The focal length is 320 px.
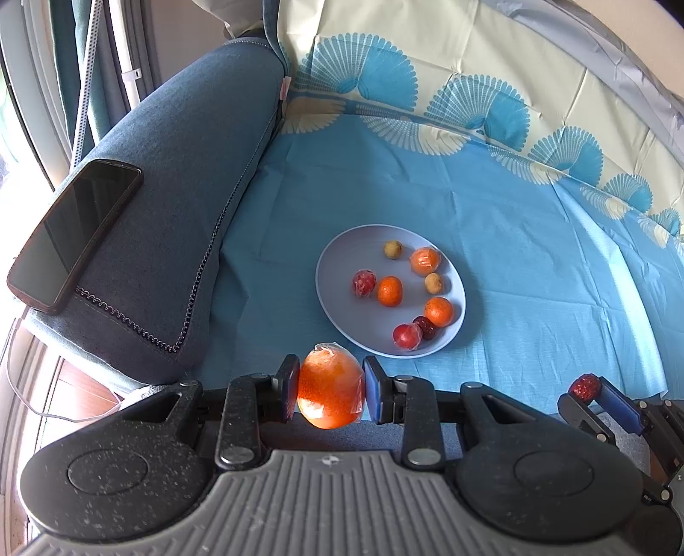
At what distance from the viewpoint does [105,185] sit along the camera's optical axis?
9.20 inches

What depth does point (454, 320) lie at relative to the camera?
0.38 metres

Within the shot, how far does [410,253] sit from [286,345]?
0.22 metres

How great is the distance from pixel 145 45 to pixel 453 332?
107.9 cm

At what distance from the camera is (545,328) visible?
1.349 feet

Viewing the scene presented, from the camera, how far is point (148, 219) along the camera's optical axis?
0.851 feet

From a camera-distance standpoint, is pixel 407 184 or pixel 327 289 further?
pixel 407 184

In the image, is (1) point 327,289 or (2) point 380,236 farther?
(2) point 380,236

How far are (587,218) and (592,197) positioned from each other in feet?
0.52

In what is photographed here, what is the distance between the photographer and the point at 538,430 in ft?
0.20

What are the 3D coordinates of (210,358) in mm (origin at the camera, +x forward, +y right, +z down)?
(329, -137, 81)

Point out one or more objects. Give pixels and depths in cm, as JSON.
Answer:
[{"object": "black phone", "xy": [72, 231], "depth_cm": 20.3}, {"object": "date", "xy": [585, 386], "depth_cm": 15.5}, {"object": "patterned cloth", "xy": [534, 256], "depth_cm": 49.4}, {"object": "grey-blue sofa armrest", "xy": [170, 205], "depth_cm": 28.6}, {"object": "pale blue plate", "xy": [342, 316], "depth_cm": 36.7}]

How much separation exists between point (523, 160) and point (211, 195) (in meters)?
0.70

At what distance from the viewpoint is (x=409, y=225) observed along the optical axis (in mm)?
491

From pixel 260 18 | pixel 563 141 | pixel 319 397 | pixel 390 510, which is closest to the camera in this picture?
pixel 390 510

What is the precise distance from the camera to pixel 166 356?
26.4cm

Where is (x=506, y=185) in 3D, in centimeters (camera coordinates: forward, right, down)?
(59.1, 37.3, -21.5)

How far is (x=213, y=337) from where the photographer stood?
340mm
